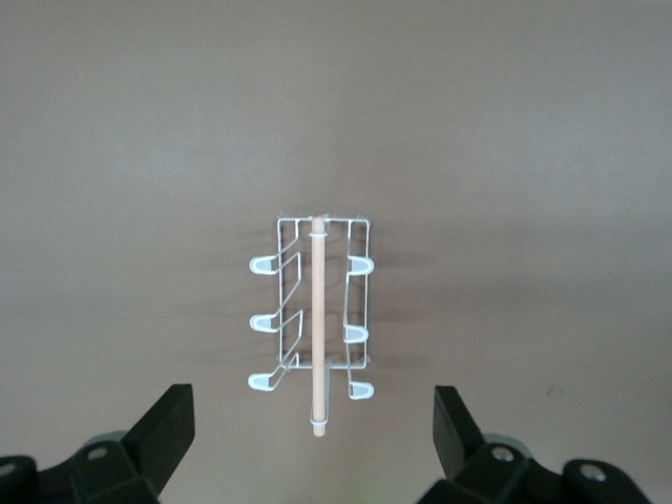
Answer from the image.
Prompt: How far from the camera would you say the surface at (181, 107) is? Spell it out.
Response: Twenty-three inches

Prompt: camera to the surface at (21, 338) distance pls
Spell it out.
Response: Twenty-five inches

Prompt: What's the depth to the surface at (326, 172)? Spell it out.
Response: Twenty-three inches

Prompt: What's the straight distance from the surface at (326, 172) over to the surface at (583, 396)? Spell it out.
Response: Twenty-one inches

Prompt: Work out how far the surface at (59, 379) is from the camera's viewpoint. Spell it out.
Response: Twenty-five inches

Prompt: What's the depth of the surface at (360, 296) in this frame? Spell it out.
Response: Twenty-four inches

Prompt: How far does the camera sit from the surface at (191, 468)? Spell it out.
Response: Twenty-six inches

